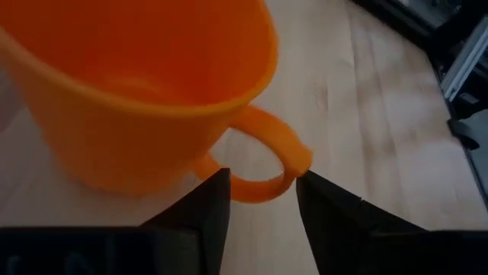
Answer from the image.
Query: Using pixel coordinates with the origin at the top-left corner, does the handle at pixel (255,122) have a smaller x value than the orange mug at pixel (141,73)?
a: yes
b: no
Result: b
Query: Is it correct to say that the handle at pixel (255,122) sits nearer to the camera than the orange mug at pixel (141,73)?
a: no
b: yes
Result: b
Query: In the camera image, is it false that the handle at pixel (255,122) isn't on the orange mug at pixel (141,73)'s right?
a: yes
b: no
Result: a
